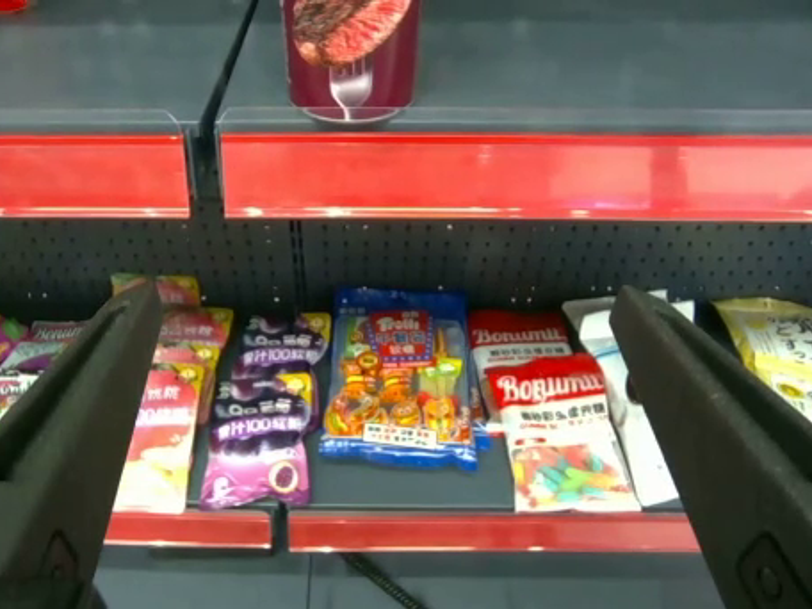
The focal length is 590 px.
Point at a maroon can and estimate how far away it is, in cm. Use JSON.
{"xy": [353, 36], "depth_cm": 25.7}
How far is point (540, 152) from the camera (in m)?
0.279
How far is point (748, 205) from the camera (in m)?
0.286
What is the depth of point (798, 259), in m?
0.753
